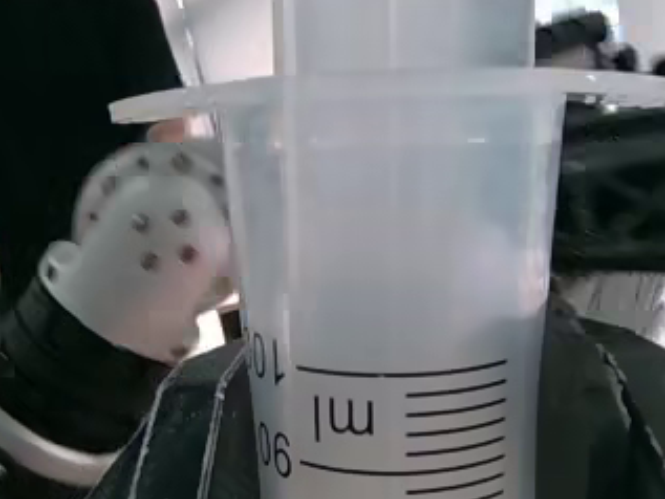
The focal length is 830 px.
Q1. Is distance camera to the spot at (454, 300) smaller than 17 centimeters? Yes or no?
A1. Yes

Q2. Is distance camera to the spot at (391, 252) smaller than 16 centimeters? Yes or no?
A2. Yes

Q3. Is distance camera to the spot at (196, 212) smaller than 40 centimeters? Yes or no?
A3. Yes

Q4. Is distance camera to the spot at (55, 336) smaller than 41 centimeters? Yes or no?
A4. Yes

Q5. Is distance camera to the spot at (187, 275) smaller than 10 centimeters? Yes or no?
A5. No

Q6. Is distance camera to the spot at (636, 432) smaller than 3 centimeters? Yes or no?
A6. No

